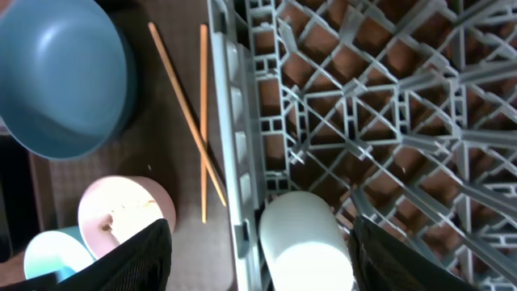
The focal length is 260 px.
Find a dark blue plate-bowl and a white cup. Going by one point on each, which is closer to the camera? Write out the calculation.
Dark blue plate-bowl: pixel (69, 75), depth ≈ 35.6 cm
White cup: pixel (304, 246), depth ≈ 18.2 cm
Depths: 18.2 < 35.6
Closer: white cup
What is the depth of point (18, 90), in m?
0.344
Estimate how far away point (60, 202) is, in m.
0.384
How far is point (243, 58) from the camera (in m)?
0.255
